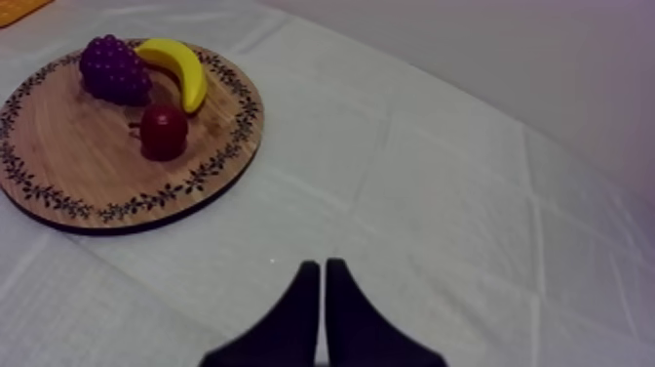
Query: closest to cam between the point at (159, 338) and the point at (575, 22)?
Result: point at (159, 338)
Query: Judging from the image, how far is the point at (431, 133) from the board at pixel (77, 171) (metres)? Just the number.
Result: 0.411
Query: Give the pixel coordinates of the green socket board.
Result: can't see any green socket board
